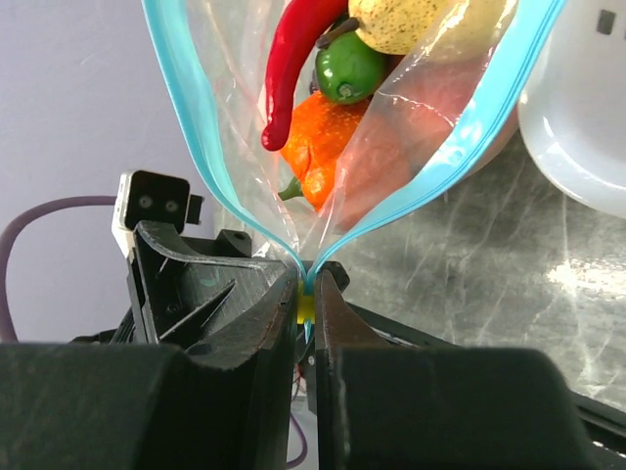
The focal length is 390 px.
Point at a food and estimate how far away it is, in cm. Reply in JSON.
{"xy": [350, 69], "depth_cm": 17.5}
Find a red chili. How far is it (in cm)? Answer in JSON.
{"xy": [305, 20], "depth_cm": 16.2}
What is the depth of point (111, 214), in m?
0.625
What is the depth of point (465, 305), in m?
0.274
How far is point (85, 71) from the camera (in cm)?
58.9
